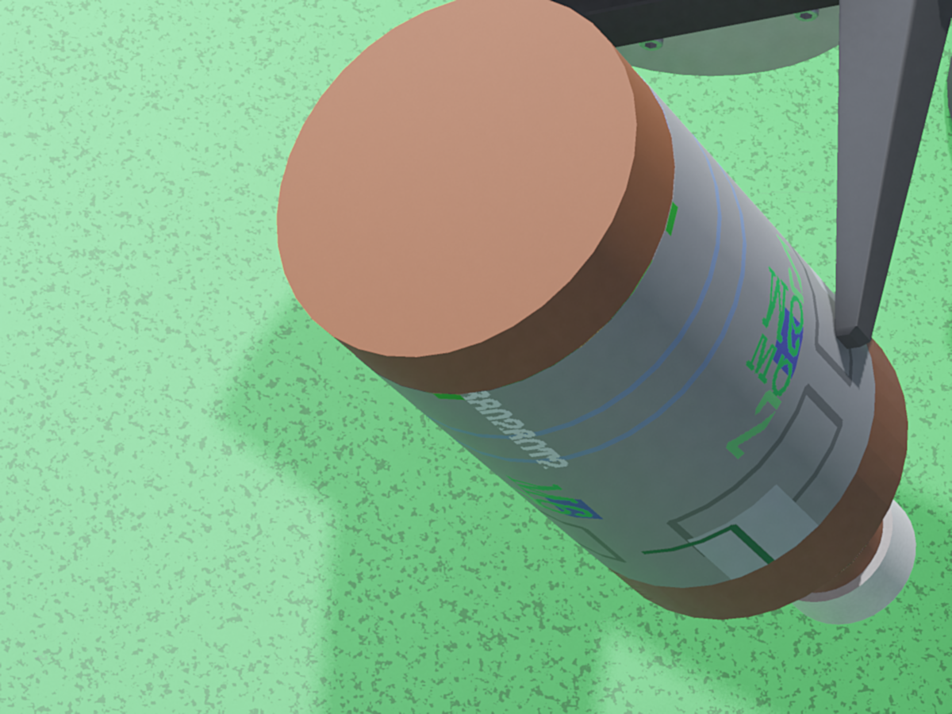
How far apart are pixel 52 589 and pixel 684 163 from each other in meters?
0.33

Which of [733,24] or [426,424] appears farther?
[426,424]

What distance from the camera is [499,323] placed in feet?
1.78

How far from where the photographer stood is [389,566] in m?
0.87

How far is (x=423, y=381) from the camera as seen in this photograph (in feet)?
1.84

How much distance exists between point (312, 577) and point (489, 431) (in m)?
0.29

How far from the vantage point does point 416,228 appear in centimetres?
56.0

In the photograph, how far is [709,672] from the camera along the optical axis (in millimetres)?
865

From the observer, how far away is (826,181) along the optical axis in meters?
0.95

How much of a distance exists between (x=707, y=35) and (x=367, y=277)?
0.15 meters

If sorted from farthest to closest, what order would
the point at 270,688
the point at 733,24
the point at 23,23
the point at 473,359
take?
the point at 23,23, the point at 270,688, the point at 733,24, the point at 473,359

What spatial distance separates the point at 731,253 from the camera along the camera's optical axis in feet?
1.89

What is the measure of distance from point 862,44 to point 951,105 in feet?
1.11

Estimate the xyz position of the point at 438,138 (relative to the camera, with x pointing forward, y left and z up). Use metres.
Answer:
(0.566, 0.006, 0.037)

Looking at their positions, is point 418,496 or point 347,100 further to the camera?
point 418,496

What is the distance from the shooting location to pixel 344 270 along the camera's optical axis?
56.4 centimetres

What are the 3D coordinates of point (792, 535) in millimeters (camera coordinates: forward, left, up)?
(621, -58, -33)
